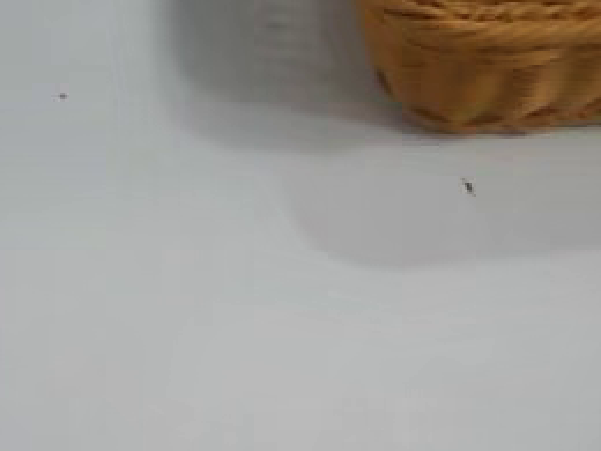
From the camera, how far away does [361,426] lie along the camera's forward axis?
404 mm

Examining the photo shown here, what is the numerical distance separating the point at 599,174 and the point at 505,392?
0.108m

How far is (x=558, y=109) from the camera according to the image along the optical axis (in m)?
0.465

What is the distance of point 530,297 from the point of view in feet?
1.441

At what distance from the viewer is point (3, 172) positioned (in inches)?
17.87

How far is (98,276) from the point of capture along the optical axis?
0.430 meters

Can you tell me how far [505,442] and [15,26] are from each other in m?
0.264

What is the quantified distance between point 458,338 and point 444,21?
113mm

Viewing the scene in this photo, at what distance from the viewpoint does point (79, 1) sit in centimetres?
51.5

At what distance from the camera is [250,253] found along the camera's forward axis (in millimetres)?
442

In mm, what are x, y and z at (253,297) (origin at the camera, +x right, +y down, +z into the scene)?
(-17, 26, 430)

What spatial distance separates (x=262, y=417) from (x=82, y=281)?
83 millimetres

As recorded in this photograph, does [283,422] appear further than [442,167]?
No

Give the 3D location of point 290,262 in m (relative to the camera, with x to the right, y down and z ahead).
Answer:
(-0.004, 0.014, 0.440)

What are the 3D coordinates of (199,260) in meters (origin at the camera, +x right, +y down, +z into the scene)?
(-0.037, 0.013, 0.438)

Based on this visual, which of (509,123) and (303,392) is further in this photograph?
(509,123)

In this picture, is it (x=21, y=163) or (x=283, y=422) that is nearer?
(x=283, y=422)

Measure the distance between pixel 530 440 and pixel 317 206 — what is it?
0.383 ft

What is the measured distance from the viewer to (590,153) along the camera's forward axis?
18.89 inches

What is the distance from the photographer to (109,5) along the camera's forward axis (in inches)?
20.32

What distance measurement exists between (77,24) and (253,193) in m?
0.117
